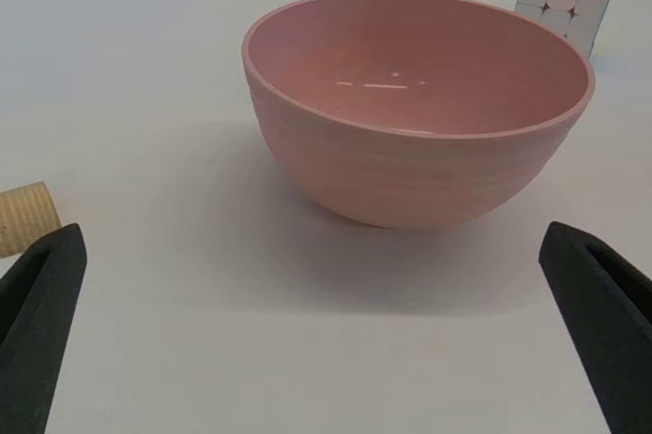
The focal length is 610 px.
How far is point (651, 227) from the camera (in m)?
0.29
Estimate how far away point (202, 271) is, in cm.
26.3
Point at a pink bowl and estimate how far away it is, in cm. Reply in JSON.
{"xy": [422, 91], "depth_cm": 32.4}
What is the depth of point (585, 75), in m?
0.25
